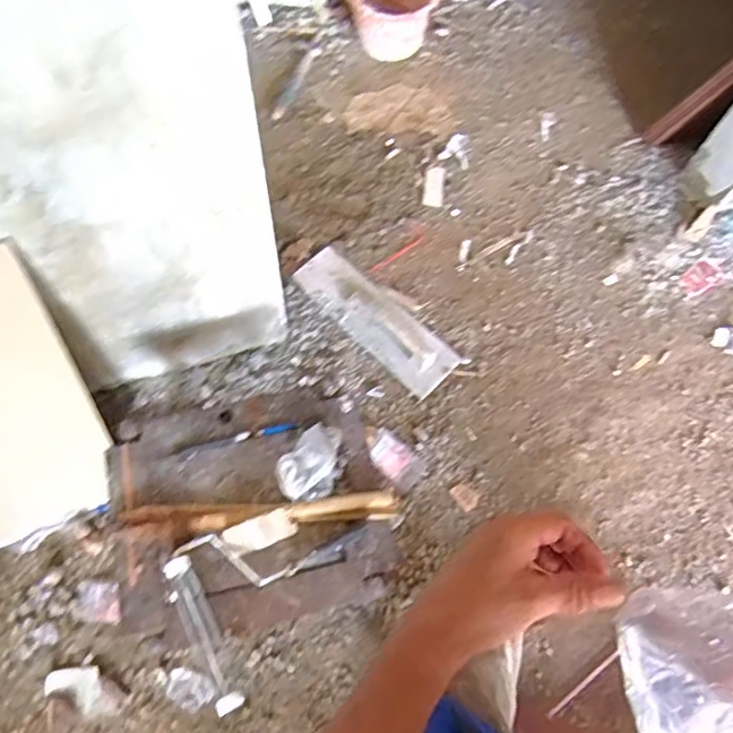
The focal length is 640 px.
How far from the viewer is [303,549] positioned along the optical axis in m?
1.08

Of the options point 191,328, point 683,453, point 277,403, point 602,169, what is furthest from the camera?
point 602,169

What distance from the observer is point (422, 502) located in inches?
59.48

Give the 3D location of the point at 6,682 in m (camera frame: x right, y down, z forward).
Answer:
(-0.711, 0.624, 1.270)

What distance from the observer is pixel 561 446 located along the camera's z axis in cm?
153.5

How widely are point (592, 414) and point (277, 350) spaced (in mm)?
775

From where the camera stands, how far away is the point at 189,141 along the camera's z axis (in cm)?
88.0

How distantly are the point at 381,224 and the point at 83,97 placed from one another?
1.03 meters

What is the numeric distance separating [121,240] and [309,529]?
56.2 centimetres

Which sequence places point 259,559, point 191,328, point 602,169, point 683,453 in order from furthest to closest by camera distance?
point 602,169
point 683,453
point 191,328
point 259,559

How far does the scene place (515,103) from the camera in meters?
1.88

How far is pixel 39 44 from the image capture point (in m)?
0.67

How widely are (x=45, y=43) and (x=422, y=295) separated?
1.10 metres

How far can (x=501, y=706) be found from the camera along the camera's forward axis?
0.64m

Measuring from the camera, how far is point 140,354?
1378mm

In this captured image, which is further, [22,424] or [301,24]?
[301,24]

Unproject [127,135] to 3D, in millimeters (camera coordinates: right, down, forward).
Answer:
(-308, -298, 828)

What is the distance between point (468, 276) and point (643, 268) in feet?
1.51

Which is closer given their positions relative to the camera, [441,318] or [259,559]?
[259,559]

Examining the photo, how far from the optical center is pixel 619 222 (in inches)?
67.69

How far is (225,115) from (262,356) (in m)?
0.77

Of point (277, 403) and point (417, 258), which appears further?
point (417, 258)

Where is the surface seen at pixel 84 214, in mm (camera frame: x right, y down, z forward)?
(-410, -221, 934)
